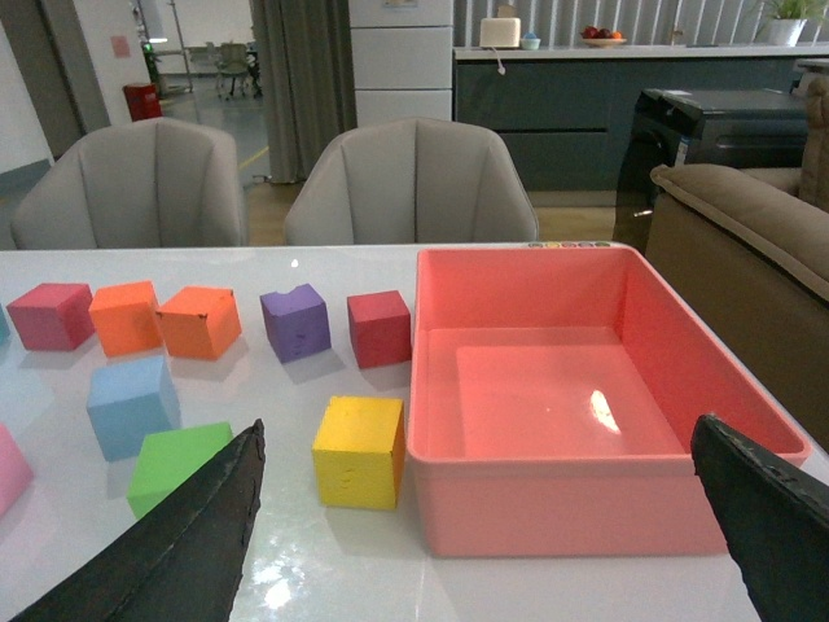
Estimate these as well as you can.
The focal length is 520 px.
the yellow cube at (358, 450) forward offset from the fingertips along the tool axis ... 19.8 centimeters
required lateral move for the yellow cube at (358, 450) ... Left
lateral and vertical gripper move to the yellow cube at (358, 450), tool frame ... 5.0 centimeters left; 20.0 centimeters down
